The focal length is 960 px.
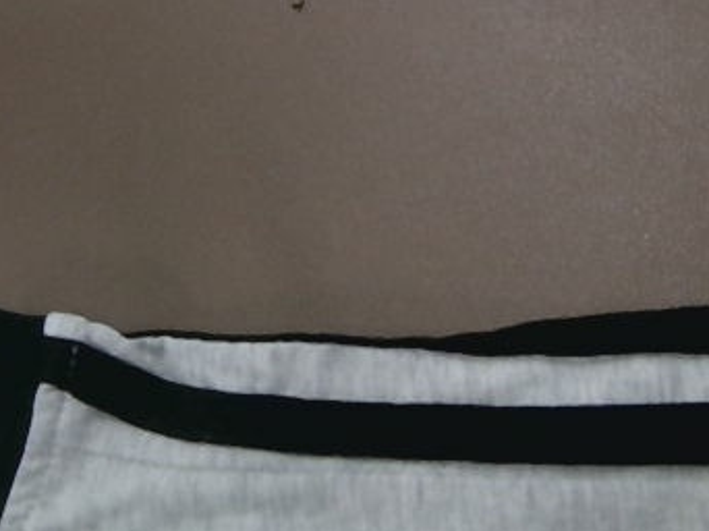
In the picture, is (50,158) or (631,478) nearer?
(631,478)

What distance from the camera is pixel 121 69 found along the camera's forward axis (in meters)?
0.25

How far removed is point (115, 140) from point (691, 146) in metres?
0.14

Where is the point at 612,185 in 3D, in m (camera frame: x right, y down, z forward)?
(0.057, -0.018, 0.210)

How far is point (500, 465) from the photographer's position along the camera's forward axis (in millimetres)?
192

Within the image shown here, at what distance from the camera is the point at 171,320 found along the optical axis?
223 millimetres

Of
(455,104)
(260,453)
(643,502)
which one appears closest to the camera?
(643,502)

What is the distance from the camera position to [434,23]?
0.23 metres

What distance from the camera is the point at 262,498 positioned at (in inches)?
7.92

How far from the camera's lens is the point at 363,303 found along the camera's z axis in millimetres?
214

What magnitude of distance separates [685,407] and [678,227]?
0.132ft

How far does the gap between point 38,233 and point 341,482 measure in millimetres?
100

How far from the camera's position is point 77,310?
0.23 meters

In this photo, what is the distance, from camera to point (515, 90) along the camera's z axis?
0.22 m

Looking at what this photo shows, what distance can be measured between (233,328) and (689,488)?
0.10 metres

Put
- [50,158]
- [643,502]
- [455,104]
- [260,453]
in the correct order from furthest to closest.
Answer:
[50,158], [455,104], [260,453], [643,502]

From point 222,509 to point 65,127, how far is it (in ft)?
0.35

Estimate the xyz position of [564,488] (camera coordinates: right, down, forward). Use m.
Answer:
(0.040, 0.043, 0.187)

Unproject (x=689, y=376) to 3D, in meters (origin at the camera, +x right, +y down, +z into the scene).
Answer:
(0.065, 0.021, 0.188)

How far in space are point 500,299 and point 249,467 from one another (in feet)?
0.21

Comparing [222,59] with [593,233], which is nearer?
[593,233]

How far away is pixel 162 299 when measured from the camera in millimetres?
225
